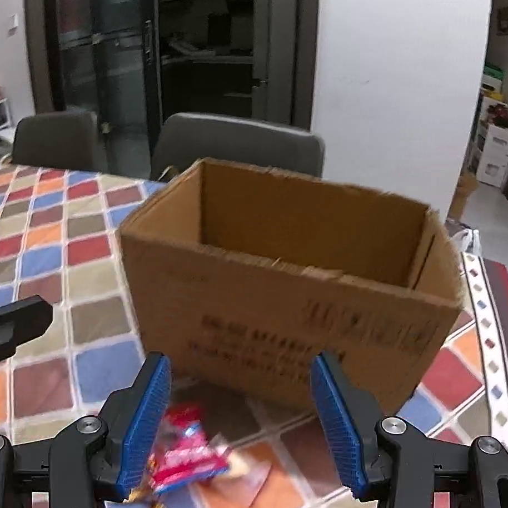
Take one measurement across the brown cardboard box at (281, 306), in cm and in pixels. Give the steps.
True span ≈ 20.2 cm
Opposite edges: (262, 398), (309, 177)
Span in pixels = √((309 − 262)² + (398 − 177)²) = 226 px
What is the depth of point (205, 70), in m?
2.996
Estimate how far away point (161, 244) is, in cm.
21.3
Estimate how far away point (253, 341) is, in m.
0.236
